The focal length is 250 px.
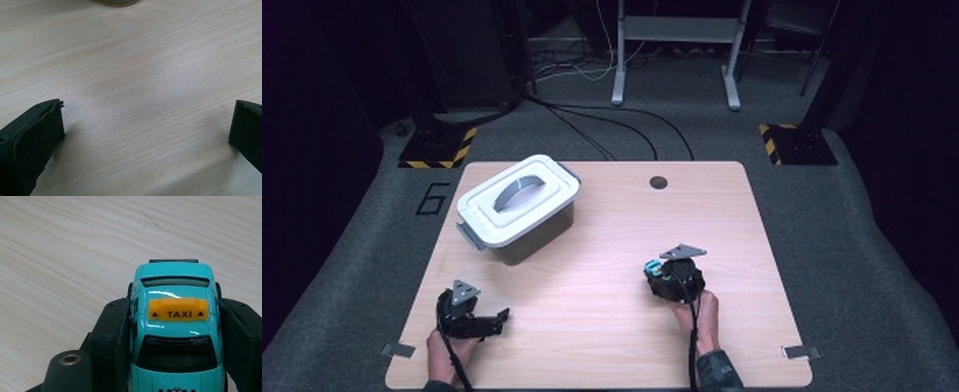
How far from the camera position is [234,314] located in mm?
80

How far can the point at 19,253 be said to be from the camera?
18.9 cm

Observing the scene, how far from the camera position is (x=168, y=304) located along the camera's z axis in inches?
3.18

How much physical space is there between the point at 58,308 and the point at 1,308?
0.124 feet

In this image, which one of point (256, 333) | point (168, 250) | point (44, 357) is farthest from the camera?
point (168, 250)

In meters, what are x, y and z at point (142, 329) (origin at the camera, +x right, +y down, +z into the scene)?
(0.004, 0.012, 0.081)

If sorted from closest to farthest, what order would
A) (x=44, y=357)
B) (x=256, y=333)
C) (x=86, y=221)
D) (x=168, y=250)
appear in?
(x=256, y=333), (x=44, y=357), (x=168, y=250), (x=86, y=221)

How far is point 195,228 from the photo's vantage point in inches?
7.15

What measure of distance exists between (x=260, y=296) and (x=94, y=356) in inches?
4.82

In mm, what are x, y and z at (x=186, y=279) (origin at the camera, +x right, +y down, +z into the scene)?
(20, -5, 88)

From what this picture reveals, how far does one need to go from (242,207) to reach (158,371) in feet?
0.534

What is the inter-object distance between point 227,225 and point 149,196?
68mm

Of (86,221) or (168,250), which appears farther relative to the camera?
(86,221)

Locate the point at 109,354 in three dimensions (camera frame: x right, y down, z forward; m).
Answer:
(-0.006, 0.017, 0.069)

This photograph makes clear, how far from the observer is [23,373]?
14.5 centimetres

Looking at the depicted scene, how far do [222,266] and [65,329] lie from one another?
11.0cm

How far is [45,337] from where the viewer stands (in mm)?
154

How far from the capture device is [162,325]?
0.080m

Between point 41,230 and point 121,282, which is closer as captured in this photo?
point 121,282

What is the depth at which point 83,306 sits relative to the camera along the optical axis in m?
0.161

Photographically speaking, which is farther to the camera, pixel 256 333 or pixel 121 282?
pixel 121 282

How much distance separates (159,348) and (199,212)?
144mm

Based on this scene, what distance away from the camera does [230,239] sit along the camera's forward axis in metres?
0.173
